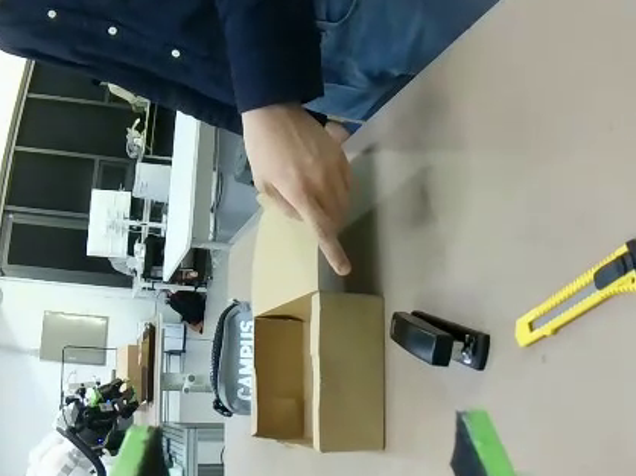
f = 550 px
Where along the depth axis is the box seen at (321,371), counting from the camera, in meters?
Looks like 0.6 metres.
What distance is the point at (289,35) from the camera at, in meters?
It's about 0.5 metres away.
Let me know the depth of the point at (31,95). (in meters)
The camera is 6.1 metres from the point at (31,95).
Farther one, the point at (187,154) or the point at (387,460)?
The point at (187,154) is farther.
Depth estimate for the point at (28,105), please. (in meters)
I'd estimate 6.0 metres.
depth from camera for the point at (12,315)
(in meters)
5.4 metres.
